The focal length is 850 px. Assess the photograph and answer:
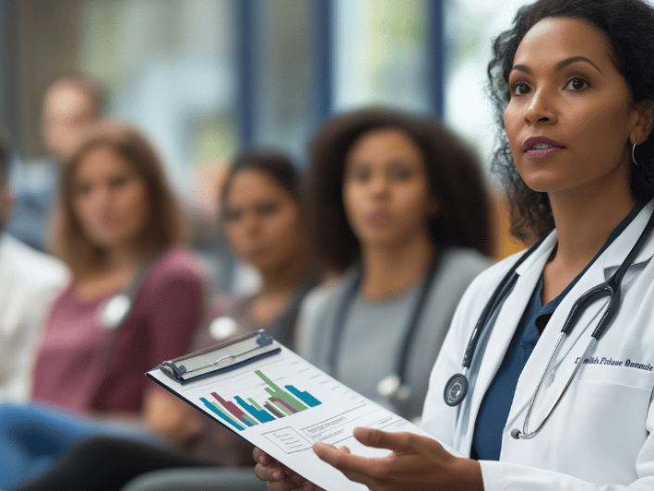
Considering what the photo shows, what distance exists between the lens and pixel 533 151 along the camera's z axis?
1401 millimetres

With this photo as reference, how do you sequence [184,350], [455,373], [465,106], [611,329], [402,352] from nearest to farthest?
1. [611,329]
2. [455,373]
3. [402,352]
4. [184,350]
5. [465,106]

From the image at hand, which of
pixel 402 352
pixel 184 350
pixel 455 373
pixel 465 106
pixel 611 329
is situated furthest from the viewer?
pixel 465 106

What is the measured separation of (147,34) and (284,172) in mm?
3782

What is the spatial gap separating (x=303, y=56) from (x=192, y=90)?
1180 millimetres

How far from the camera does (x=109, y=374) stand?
309 cm

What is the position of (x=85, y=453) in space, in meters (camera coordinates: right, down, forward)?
(-0.69, 0.59, 2.44)

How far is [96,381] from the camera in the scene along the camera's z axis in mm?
3090

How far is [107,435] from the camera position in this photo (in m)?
2.50

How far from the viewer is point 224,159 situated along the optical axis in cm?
597

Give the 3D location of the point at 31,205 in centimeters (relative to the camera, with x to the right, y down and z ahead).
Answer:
(-172, -23, 499)

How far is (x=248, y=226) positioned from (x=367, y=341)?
2.35ft

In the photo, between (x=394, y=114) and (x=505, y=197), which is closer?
(x=505, y=197)

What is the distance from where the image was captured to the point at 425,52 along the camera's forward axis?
4.53m

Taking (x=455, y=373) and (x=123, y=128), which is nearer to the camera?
(x=455, y=373)

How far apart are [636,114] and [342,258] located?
1.66 meters

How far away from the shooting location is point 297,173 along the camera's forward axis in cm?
324

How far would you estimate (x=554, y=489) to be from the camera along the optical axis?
48.3 inches

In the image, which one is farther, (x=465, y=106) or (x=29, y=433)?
(x=465, y=106)

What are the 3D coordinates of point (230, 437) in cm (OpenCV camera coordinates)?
(-32, 63, 280)

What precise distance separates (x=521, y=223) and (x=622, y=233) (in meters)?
0.34

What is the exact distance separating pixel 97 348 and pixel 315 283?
0.86 m

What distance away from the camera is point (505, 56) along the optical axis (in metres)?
1.62
